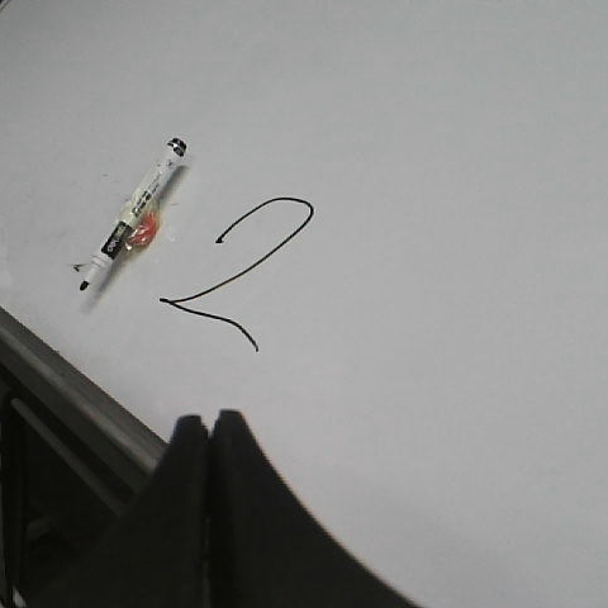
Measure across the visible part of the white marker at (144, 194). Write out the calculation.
Physical size ≈ 13.7 cm
Endpoints: (82, 289), (181, 140)
Size in pixels = √((181 - 82)² + (289 - 140)²) = 179 px
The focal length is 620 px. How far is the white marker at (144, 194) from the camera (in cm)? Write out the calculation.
Distance from the camera = focal length × physical size / size in pixels = 620 × 13.7 / 179 = 47.5 cm
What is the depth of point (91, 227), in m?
0.524
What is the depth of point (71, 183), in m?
0.575
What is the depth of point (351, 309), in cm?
35.4
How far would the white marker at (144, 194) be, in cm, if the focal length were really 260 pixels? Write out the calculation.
Distance from the camera = focal length × physical size / size in pixels = 260 × 13.7 / 179 = 19.9 cm
